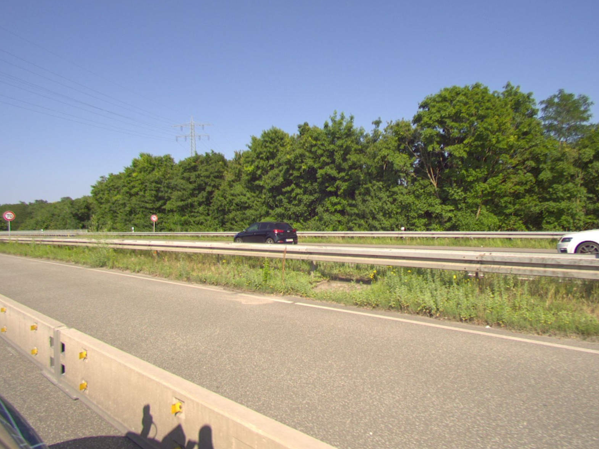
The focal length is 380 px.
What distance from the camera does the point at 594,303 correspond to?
556cm

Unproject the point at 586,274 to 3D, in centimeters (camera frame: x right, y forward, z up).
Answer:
(423, 552, -72)

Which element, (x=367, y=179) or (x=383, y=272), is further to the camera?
(x=367, y=179)

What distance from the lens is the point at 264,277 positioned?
956cm

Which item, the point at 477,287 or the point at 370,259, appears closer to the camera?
the point at 477,287

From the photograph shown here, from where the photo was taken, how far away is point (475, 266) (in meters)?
6.59

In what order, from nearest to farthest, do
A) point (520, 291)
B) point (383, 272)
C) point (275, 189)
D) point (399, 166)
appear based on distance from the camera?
point (520, 291) < point (383, 272) < point (399, 166) < point (275, 189)

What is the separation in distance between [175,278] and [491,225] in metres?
19.9

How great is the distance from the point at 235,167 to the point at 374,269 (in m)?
29.7

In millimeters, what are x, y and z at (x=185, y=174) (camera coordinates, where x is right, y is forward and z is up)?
(-12906, 43732, 5521)

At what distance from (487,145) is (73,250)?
22822 mm

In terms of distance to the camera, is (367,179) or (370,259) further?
(367,179)

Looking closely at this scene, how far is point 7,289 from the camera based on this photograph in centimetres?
1007

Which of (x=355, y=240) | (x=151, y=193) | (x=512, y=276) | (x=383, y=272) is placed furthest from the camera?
(x=151, y=193)

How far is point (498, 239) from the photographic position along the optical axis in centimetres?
1961

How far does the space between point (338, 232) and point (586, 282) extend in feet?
77.5

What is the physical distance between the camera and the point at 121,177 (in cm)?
5612

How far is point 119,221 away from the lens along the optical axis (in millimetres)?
56567

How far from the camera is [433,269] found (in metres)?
7.49

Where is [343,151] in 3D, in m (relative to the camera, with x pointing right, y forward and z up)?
(3.33, 28.93, 5.40)

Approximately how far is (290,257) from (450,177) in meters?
21.1

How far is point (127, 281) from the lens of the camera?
440 inches

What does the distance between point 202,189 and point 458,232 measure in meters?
29.4
